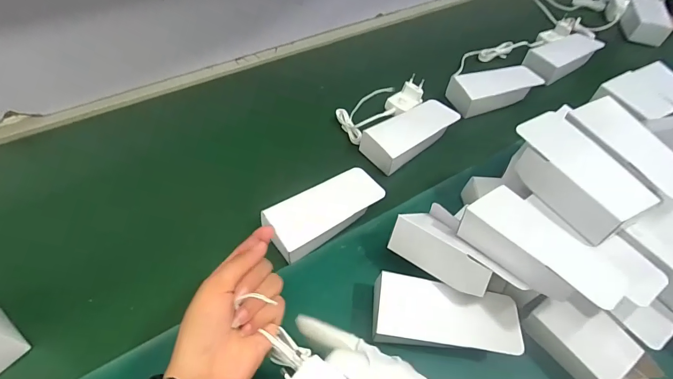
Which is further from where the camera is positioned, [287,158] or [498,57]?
[498,57]

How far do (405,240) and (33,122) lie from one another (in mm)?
589

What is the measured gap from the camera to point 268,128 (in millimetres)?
616

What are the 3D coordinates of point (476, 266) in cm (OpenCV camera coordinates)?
(13.3, 7.3, 36.0)

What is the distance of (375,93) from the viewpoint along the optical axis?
0.67m

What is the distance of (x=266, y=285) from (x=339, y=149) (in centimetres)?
32.7

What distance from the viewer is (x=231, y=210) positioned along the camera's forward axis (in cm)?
59.1

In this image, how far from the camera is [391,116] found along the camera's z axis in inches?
23.24

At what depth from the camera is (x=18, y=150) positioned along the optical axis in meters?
0.59

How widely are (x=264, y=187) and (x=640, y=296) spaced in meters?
0.48

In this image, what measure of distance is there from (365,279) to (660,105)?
0.51 m

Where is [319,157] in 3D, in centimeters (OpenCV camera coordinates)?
(-2.7, -5.1, 60.1)

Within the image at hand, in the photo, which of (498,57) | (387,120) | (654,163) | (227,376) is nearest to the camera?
(227,376)

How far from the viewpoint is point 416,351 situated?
0.42 metres

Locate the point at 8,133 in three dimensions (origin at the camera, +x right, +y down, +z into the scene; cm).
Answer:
(-49.7, -8.5, 57.5)

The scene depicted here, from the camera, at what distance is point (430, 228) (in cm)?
41.2

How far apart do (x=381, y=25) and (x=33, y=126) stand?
66.9cm

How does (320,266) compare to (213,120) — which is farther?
(213,120)

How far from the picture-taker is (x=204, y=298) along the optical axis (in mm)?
273

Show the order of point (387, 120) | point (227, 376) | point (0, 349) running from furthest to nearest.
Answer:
point (387, 120) > point (0, 349) > point (227, 376)

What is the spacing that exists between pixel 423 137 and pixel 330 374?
0.36 meters

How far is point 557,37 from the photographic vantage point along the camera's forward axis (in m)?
0.77

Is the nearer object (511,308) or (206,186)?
(511,308)
